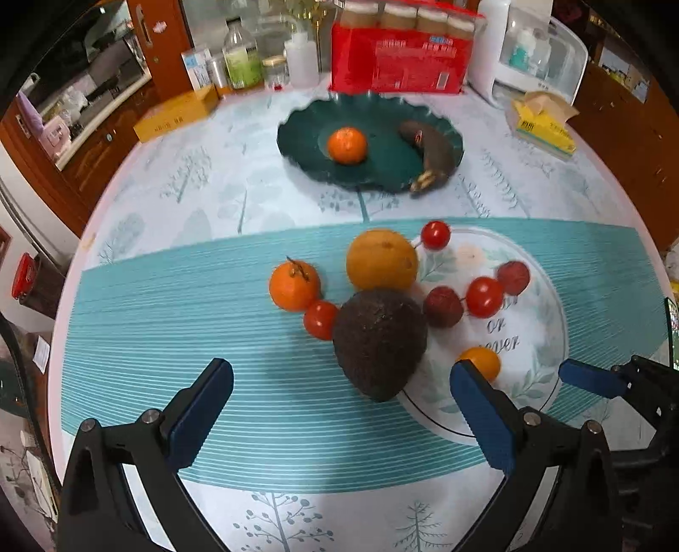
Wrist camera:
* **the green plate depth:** 311 millimetres
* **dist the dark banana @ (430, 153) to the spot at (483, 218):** 92 millimetres
